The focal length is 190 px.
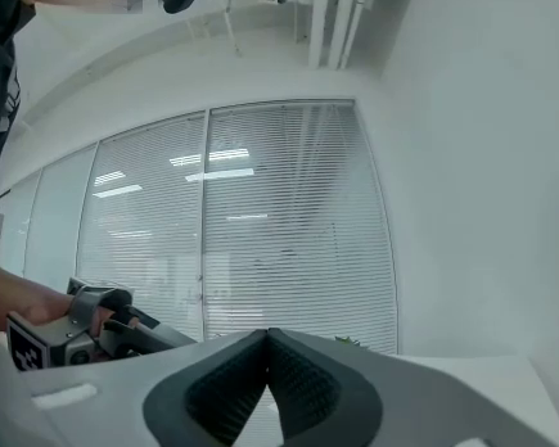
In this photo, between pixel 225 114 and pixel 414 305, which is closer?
pixel 414 305

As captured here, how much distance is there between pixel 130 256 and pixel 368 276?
4.757 ft

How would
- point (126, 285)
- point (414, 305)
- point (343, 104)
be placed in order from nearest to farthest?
point (414, 305)
point (126, 285)
point (343, 104)

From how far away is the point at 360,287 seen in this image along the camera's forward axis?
3.151 ft

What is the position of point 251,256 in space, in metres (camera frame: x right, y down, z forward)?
(-0.152, 0.177, 1.029)

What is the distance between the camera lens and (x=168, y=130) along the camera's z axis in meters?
1.305

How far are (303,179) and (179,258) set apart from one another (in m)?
0.872

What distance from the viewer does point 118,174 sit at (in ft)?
4.057

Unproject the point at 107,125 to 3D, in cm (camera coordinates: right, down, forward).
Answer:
(-164.5, -98.3, 137.8)

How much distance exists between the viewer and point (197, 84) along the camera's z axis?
54.61 inches

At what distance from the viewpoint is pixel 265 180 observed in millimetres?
1141

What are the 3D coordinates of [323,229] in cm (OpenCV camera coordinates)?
(23.8, 3.1, 105.1)

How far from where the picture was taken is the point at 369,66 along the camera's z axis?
1.300 metres

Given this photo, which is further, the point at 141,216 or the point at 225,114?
the point at 225,114

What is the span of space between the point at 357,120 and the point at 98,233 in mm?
2049

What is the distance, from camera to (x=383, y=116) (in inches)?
45.89

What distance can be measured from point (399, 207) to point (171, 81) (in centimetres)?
210.1

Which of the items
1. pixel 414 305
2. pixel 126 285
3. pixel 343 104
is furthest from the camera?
pixel 343 104

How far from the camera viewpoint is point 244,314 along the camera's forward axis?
3.125 feet

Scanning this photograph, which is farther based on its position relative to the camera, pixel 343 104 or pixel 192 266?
pixel 343 104

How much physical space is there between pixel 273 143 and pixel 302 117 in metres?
0.295

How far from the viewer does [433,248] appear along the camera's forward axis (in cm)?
83.8

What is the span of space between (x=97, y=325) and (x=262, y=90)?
1.617 metres
